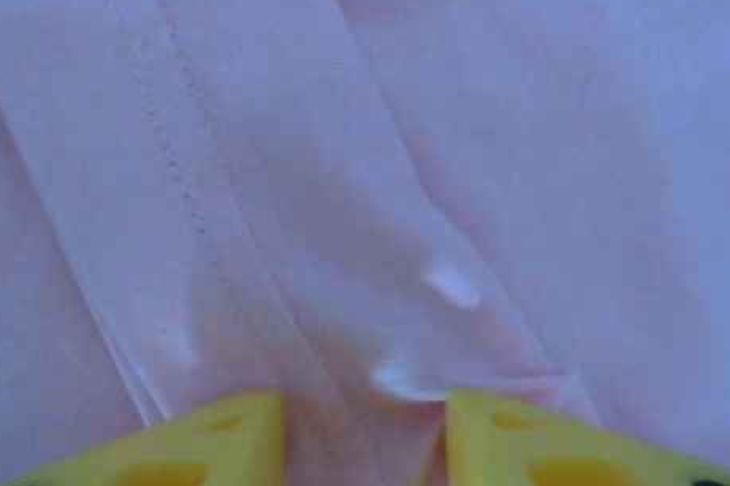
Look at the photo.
the pink cloth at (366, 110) in-plane fingertip correction = right 0 cm, then up 4 cm
the pink cloth depth value = 10 cm
